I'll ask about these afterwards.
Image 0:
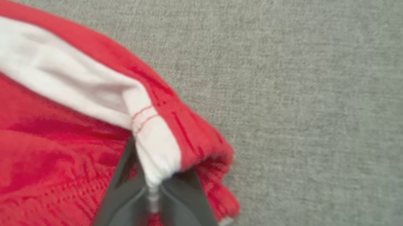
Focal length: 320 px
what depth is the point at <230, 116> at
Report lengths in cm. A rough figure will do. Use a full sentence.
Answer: The point at <230, 116> sits 11 cm from the camera.
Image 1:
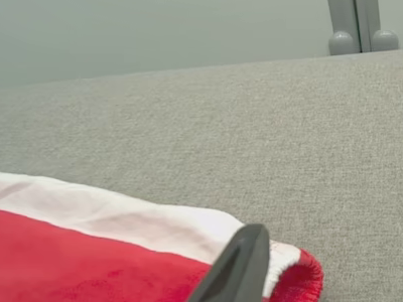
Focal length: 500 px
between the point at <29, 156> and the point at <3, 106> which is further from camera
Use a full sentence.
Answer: Of the point at <29, 156> and the point at <3, 106>, the camera is farther from the point at <3, 106>.
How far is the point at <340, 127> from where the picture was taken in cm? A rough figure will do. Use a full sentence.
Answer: The camera is separated from the point at <340, 127> by 31 cm.
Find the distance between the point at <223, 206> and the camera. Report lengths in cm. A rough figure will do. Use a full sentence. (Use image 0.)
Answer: In camera coordinates, the point at <223, 206> has a depth of 9 cm.
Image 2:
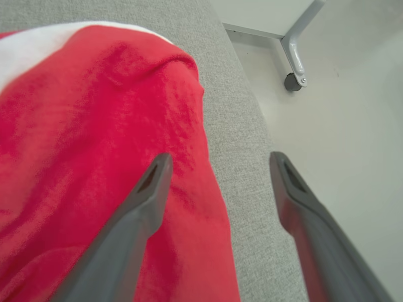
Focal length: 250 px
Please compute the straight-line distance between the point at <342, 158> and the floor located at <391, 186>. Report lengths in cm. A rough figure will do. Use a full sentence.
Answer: The vector from the point at <342, 158> to the floor located at <391, 186> has a length of 25 cm.
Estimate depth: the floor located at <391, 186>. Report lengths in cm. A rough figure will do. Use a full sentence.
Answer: Seen from the camera, the floor located at <391, 186> lies at a depth of 93 cm.
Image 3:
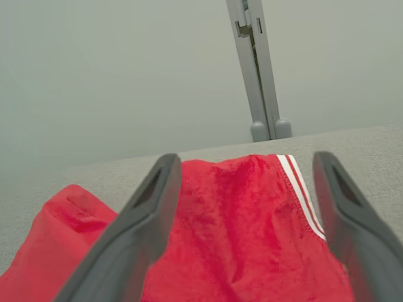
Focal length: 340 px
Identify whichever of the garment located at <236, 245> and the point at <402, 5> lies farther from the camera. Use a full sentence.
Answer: Comparing how far the garment located at <236, 245> and the point at <402, 5> are from the camera, the farther is the point at <402, 5>.
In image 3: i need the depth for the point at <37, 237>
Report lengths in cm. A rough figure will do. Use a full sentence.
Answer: Relative to the camera, the point at <37, 237> sits at a depth of 38 cm.
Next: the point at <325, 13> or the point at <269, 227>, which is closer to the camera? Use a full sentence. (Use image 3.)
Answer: The nearer to the camera, of the point at <325, 13> and the point at <269, 227>, is the point at <269, 227>.
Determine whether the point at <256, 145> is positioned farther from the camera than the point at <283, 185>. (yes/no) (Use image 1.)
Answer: yes
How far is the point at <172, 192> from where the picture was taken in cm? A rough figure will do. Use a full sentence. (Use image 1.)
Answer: The point at <172, 192> sits 31 cm from the camera.
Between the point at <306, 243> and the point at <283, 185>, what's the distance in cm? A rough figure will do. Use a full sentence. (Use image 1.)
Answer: Taking depth into account, the point at <306, 243> and the point at <283, 185> are 5 cm apart.
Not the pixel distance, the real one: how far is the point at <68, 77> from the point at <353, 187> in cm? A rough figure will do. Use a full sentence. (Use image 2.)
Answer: Measured in 3D, the distance from the point at <68, 77> to the point at <353, 187> is 96 cm.
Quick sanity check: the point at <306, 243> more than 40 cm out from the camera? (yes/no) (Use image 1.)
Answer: no
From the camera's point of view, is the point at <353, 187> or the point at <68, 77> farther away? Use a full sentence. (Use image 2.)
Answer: Comparing how far the point at <68, 77> and the point at <353, 187> are from the camera, the farther is the point at <353, 187>.
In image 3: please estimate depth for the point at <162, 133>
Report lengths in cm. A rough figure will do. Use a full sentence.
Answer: The depth of the point at <162, 133> is 95 cm.
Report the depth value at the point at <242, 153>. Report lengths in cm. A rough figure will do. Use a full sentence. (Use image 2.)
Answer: The camera is separated from the point at <242, 153> by 20 cm.
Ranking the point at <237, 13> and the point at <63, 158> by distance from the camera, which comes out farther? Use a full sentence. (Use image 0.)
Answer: Between the point at <237, 13> and the point at <63, 158>, the object deeper in the scene is the point at <237, 13>.
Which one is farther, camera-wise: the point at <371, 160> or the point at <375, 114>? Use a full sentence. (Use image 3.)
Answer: For the point at <371, 160> versus the point at <375, 114>, the deeper object is the point at <375, 114>.
